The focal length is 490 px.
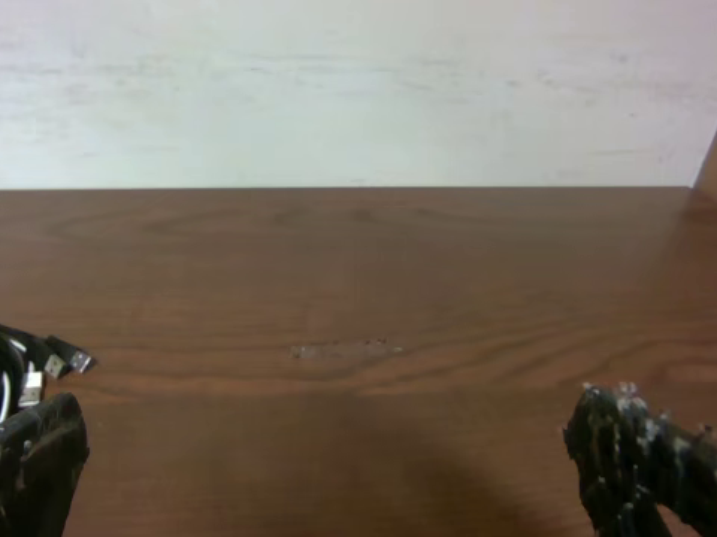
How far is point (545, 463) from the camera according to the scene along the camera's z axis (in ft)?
0.955

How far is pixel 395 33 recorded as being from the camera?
531 millimetres

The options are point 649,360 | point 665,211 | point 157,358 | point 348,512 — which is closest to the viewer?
point 348,512

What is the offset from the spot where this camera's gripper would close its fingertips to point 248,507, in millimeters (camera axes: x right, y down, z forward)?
(-50, 92, 156)

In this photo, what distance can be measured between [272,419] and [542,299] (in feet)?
0.857

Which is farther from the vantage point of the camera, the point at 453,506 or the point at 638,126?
the point at 638,126

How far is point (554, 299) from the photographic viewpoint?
0.436 meters

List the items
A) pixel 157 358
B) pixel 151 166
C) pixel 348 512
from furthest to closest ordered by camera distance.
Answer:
pixel 151 166 > pixel 157 358 > pixel 348 512

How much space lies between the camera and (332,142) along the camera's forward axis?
0.584 meters

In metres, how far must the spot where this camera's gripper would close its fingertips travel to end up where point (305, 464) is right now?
0.199

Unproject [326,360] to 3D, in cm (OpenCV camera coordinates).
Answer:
(-2.4, 6.6, 34.9)

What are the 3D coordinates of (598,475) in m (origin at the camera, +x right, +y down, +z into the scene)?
(0.043, 0.038, 0.092)

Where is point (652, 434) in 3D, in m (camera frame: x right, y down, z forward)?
(0.046, 0.026, 0.079)

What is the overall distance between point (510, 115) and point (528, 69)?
0.054 meters

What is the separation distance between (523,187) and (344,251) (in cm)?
29.6

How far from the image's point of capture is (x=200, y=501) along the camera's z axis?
0.251 m

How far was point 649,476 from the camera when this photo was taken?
0.080m

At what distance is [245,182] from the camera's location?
1.950 feet

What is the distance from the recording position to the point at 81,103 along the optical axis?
518 millimetres

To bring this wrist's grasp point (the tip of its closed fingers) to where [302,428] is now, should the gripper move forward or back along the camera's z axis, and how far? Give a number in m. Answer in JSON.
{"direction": "forward", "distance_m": 0.203}

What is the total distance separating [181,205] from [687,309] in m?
0.510

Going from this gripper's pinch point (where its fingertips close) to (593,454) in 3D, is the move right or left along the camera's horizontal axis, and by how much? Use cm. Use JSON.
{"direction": "right", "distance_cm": 5.1}

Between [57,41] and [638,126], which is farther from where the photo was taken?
[638,126]

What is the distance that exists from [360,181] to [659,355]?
1.208 ft

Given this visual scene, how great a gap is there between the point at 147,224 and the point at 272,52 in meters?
0.232

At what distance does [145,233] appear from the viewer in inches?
19.25
